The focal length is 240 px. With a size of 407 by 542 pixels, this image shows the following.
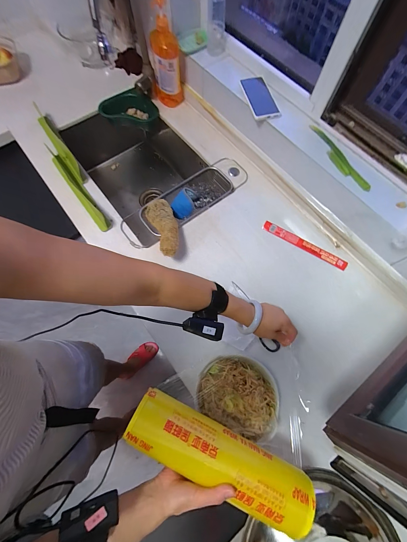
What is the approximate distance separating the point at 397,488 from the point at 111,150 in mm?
1175

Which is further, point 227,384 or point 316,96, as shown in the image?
point 316,96

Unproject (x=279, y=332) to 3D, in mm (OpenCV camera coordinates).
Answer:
(156, 126, 496)

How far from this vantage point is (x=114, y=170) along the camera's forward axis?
3.262ft

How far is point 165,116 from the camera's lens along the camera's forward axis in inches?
32.88

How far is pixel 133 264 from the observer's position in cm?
33.2

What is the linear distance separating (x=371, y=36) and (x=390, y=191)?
334 mm

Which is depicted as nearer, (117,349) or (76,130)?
(76,130)

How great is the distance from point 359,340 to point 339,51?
68.8 cm

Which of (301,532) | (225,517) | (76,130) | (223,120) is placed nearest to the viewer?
(301,532)

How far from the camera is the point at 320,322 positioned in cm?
64.1

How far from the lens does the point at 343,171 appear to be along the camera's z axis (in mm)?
612

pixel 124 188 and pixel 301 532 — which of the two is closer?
pixel 301 532

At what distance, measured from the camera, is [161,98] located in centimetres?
84.3

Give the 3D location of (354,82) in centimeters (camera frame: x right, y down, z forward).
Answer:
(38.2, -47.5, 60.6)

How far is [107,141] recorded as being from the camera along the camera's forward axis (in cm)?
93.4

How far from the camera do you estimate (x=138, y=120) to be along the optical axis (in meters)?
0.840

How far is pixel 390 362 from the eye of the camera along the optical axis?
15.80 inches

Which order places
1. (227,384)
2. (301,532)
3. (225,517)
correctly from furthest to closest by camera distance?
(225,517) > (227,384) > (301,532)

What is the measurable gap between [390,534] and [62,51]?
1.632m

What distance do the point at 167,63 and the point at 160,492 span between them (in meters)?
1.019

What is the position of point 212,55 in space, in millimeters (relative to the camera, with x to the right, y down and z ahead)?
(28, -674, 750)

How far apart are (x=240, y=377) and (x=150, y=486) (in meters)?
0.241
